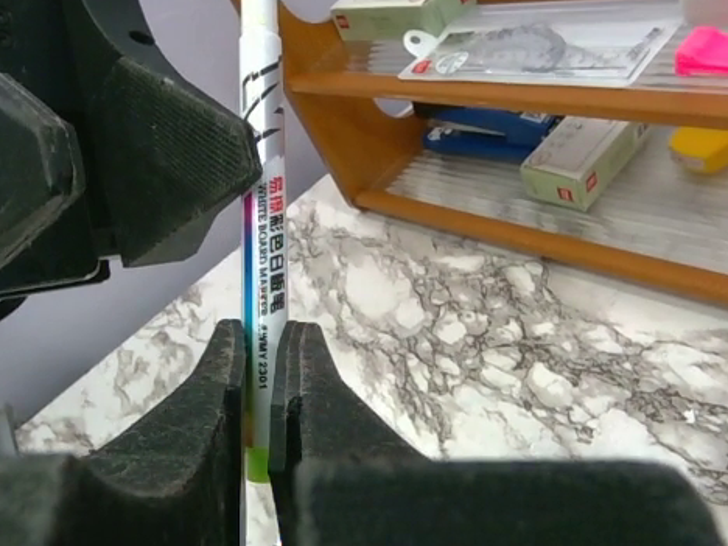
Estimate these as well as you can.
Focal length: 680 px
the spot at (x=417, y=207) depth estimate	615 millimeters
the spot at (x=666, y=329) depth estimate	452 millimeters
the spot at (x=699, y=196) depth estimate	514 millimeters
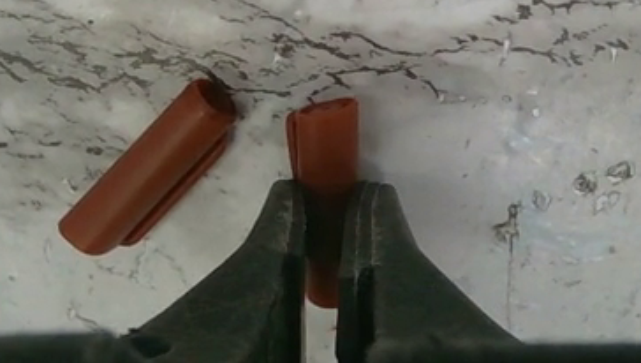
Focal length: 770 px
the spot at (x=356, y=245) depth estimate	109 millimeters
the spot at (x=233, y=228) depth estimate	161 millimeters
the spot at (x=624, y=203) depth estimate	149 millimeters
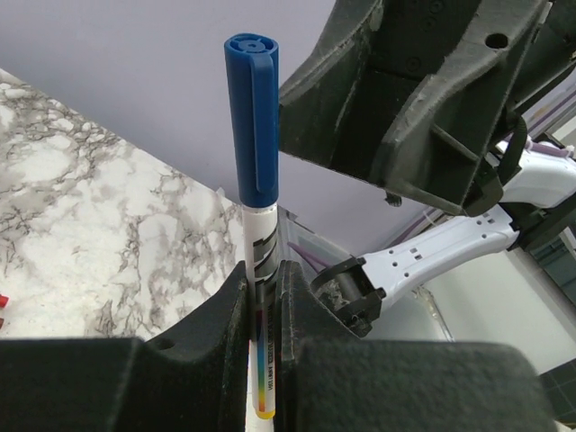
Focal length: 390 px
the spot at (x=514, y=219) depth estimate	481 millimeters
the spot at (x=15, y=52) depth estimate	549 millimeters
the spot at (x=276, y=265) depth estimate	120 millimeters
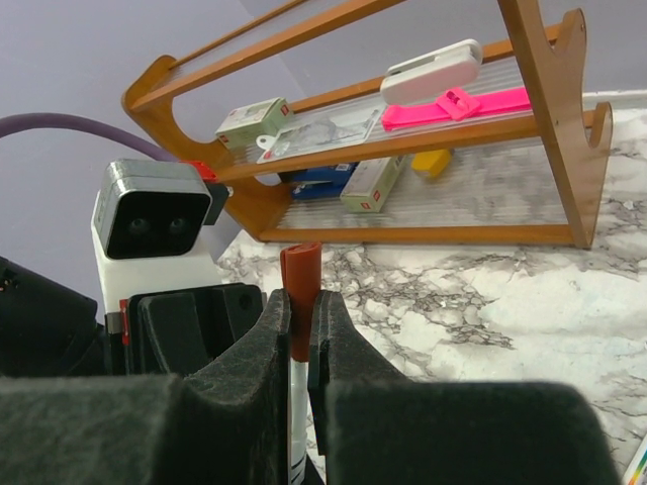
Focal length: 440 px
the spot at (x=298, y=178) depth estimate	724 millimeters
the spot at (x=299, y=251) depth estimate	138 millimeters
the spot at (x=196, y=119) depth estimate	779 millimeters
